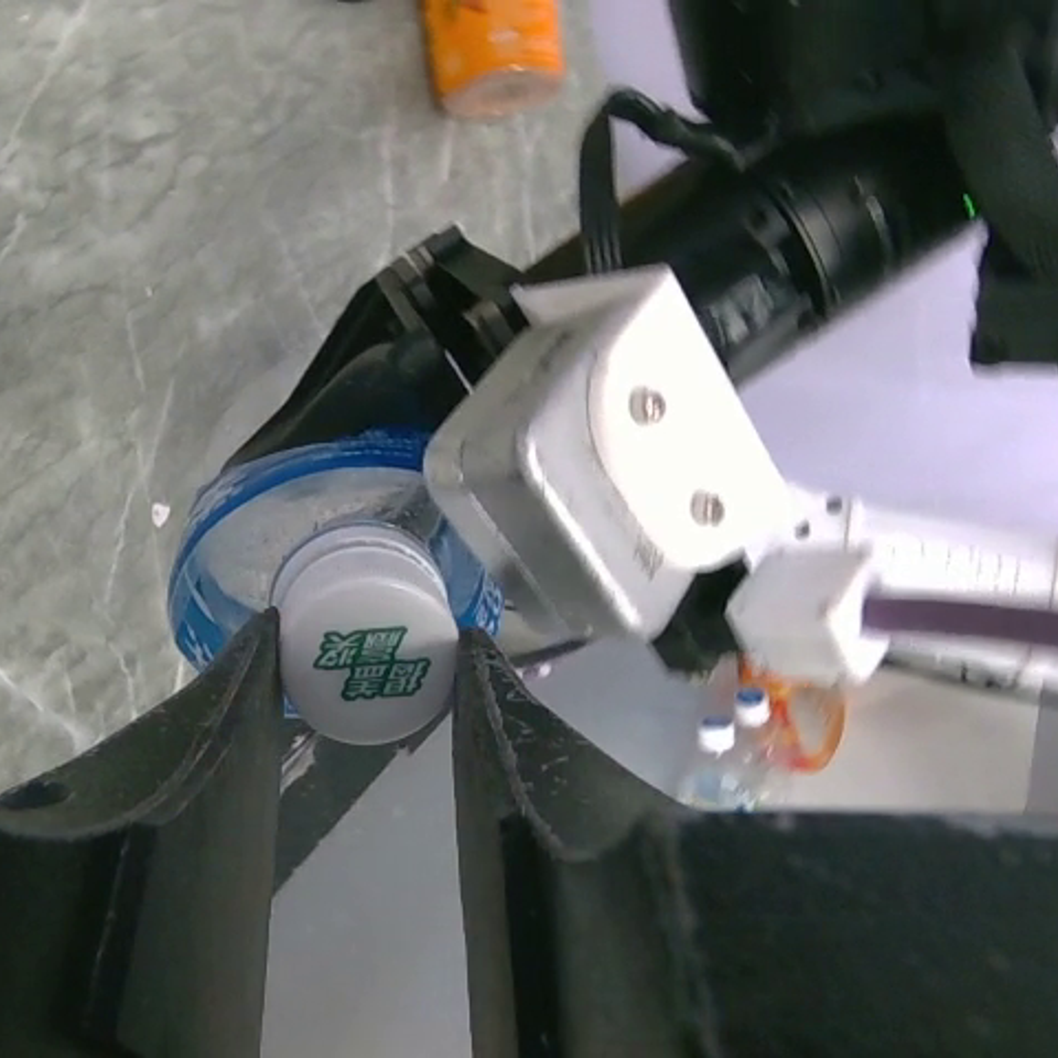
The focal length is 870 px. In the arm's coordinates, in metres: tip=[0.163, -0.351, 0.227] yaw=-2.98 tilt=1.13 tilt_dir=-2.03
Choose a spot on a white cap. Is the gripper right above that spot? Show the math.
White cap: at (369, 633)
Where the gripper would land: (258, 618)
Offset right in the picture: about -0.012 m, ignoring height (the point only appears right of the landing spot because of the viewpoint)
Offset up in the picture: about 0.003 m
Picture right, in the arm's axes = (cos(yaw), sin(yaw)) = (cos(-2.98), sin(-2.98)) = (-0.987, -0.161)
Picture up, in the arm's axes = (-sin(yaw), cos(yaw)) = (0.161, -0.987)
Move = offset right * picture right + offset up * picture up = -0.012 * (-0.987, -0.161) + 0.003 * (0.161, -0.987) = (0.012, -0.001) m
Goal = tip + move = (0.163, -0.351) + (0.012, -0.001) = (0.175, -0.352) m
Distance to move = sqrt(0.012^2 + (-0.001)^2) = 0.012 m
Lined up (within 0.02 m)? 0.012 < 0.02, so yes
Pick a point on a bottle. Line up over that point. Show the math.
Bottle: at (325, 534)
Where the gripper would land: (258, 618)
Offset right in the picture: about -0.010 m, ignoring height (the point only appears right of the landing spot because of the viewpoint)
Offset up in the picture: about 0.018 m
Picture right, in the arm's axes = (cos(yaw), sin(yaw)) = (cos(-2.98), sin(-2.98)) = (-0.987, -0.161)
Picture up, in the arm's axes = (-sin(yaw), cos(yaw)) = (0.161, -0.987)
Move = offset right * picture right + offset up * picture up = -0.010 * (-0.987, -0.161) + 0.018 * (0.161, -0.987) = (0.013, -0.016) m
Goal = tip + move = (0.163, -0.351) + (0.013, -0.016) = (0.176, -0.367) m
Distance to move = sqrt(0.013^2 + (-0.016)^2) = 0.021 m
Lined up already (within 0.02 m)? 0.021 >= 0.02, so no
